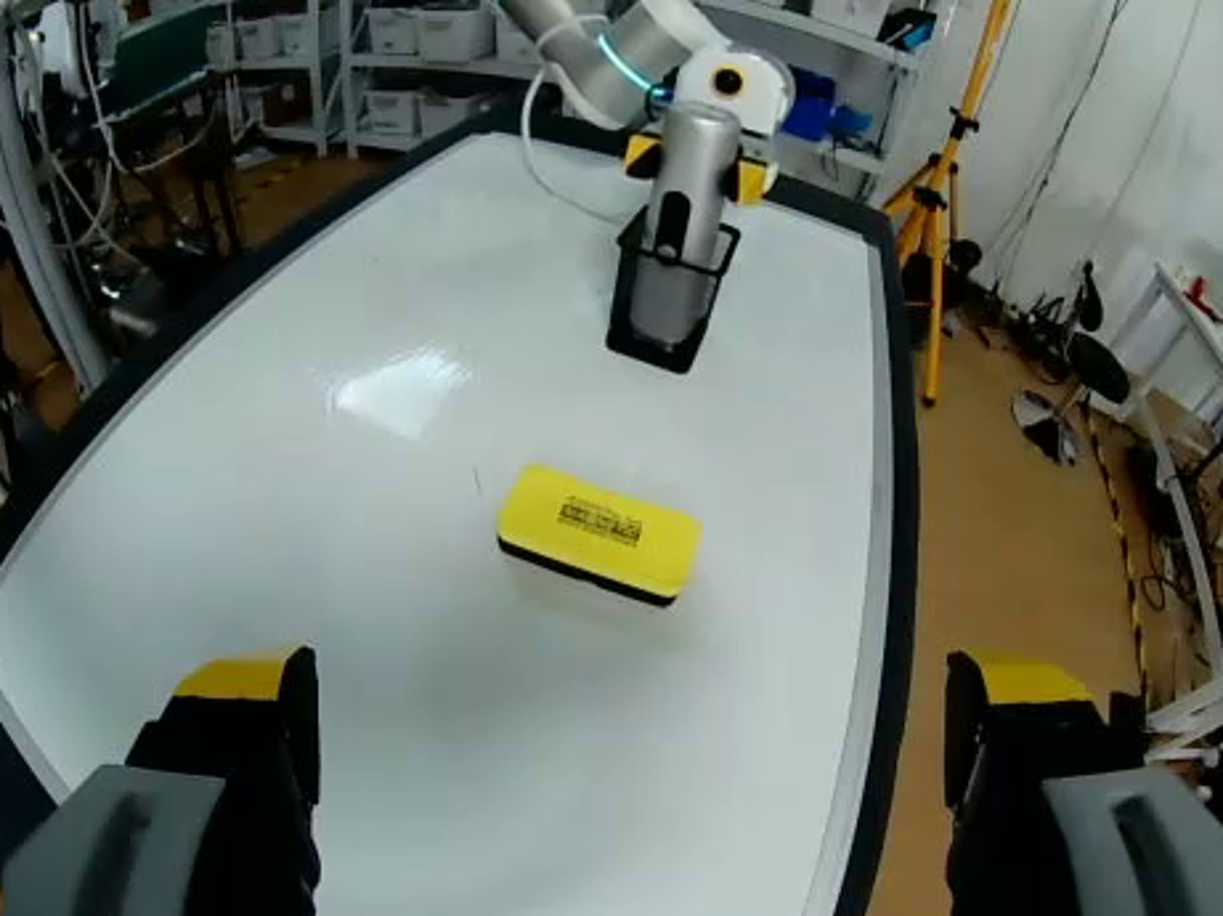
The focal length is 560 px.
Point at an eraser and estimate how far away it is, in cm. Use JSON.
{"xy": [595, 534], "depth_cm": 30.0}
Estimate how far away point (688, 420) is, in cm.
40.4
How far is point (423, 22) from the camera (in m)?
1.72
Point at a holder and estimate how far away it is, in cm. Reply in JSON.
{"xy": [667, 301], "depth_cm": 39.2}
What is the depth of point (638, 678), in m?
0.27
